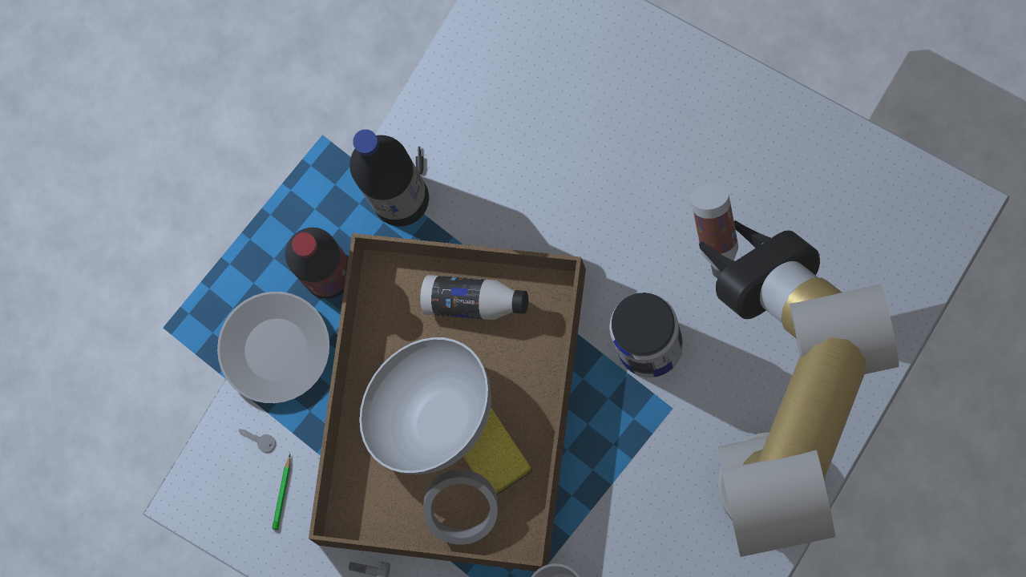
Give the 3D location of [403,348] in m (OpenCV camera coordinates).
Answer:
(-0.142, 0.077, 3.723)

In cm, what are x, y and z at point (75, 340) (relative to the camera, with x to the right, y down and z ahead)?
(-70.9, 8.5, 466.1)

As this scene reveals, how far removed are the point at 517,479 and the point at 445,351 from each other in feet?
0.624

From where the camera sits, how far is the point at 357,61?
4.707m

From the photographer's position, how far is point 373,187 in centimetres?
360.8

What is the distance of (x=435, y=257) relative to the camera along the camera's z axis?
3.781 metres

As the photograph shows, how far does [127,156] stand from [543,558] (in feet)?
4.601

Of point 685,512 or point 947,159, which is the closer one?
point 685,512

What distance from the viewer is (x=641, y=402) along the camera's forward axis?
3.716m

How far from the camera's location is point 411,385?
12.284 ft

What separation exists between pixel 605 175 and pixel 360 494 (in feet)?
1.733

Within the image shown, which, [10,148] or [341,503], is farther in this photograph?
[10,148]

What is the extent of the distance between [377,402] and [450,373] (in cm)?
10.3

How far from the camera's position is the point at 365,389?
375.5 centimetres

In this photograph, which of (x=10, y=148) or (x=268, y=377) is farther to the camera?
(x=10, y=148)

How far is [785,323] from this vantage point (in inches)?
133.95

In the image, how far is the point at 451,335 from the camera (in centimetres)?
375.8
